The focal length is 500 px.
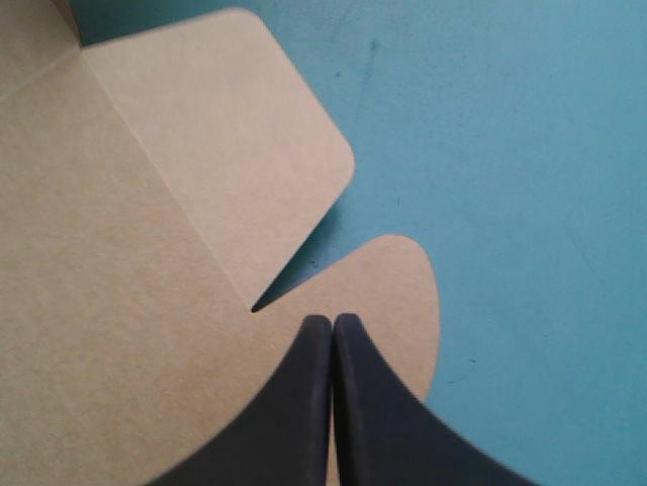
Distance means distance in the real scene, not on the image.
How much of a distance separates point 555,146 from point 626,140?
0.053 m

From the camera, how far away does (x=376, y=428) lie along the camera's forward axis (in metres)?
0.073

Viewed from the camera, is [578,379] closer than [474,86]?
Yes

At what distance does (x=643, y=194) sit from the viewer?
0.344m

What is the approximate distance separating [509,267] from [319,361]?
255 mm

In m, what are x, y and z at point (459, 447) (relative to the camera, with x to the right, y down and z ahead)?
(0.019, 0.031, 0.068)

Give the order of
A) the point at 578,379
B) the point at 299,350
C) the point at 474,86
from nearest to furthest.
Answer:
1. the point at 299,350
2. the point at 578,379
3. the point at 474,86

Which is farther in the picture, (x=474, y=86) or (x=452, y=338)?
(x=474, y=86)

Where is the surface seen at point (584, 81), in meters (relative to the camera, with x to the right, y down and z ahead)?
(0.194, -0.102, 0.373)

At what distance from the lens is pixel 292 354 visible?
0.097 metres

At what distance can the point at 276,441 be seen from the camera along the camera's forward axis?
0.227 ft

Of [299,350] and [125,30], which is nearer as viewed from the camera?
[299,350]

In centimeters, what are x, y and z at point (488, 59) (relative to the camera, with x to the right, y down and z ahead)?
(12.3, -11.9, 37.2)

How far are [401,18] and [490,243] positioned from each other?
182 mm

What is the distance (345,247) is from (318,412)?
0.237 metres

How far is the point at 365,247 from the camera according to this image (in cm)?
30.5

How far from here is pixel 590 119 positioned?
1.186ft

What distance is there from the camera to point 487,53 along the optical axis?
0.375 meters

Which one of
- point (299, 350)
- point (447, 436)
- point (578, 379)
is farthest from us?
point (578, 379)

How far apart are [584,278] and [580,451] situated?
0.102 metres

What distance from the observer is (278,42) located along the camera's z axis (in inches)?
14.34

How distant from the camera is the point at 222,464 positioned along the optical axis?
0.208 ft

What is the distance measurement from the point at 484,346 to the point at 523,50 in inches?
8.81
